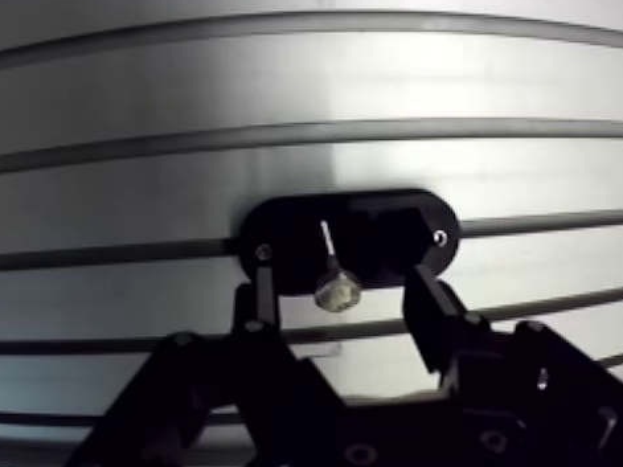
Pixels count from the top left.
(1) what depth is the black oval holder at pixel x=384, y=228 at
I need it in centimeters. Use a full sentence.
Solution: The black oval holder at pixel x=384, y=228 has a depth from the camera of 23 centimeters.
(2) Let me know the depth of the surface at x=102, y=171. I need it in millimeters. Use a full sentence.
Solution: The camera is separated from the surface at x=102, y=171 by 215 millimeters.
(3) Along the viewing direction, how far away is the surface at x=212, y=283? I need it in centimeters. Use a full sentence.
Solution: Along the camera's viewing axis, the surface at x=212, y=283 is 24 centimeters out.
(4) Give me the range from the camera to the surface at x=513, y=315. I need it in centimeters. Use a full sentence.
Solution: The surface at x=513, y=315 lies at roughly 27 centimeters from the camera.
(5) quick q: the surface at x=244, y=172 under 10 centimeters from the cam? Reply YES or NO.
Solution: NO
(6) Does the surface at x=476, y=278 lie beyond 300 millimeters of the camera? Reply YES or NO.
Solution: NO
